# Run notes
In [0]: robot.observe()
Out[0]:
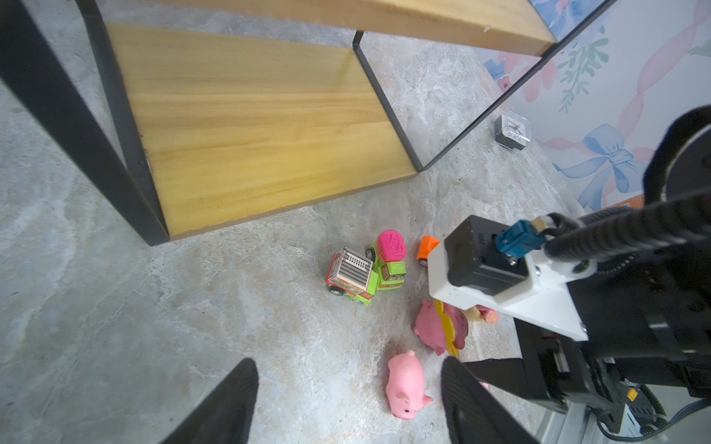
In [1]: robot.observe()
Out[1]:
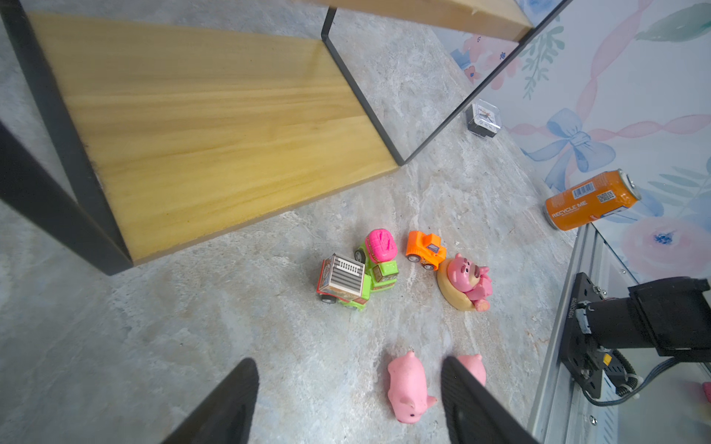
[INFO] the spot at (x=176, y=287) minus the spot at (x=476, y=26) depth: 3.3 cm
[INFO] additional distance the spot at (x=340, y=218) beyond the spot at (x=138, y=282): 9.4 cm
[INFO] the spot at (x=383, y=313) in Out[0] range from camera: 24.6 cm
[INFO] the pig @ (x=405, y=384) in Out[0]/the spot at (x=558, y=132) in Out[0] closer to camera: the pig @ (x=405, y=384) in Out[0]
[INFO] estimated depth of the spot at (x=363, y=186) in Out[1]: 29.0 cm
